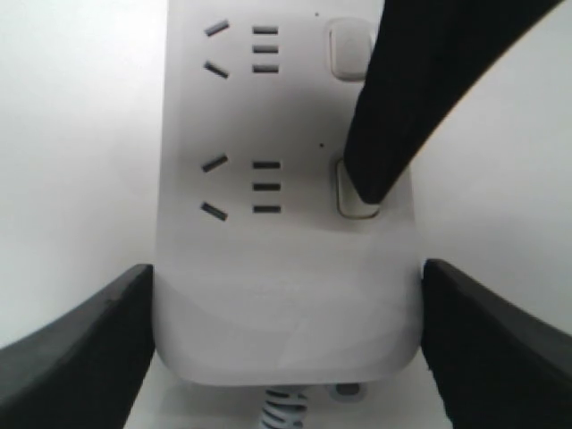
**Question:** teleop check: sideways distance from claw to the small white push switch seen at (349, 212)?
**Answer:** right by 1.4 cm

